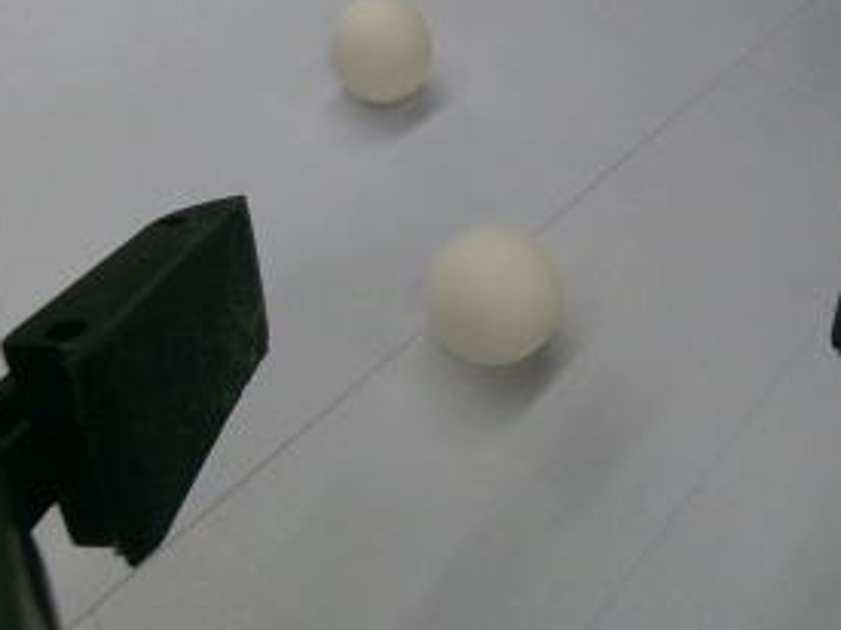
(1) How wide is the white ball at column 490, row 273, for grasping purposes?
Solution: 3.8 cm.
(2) Tell me the distance between the camera and the white ball at column 490, row 273.
Solution: 17.9 cm.
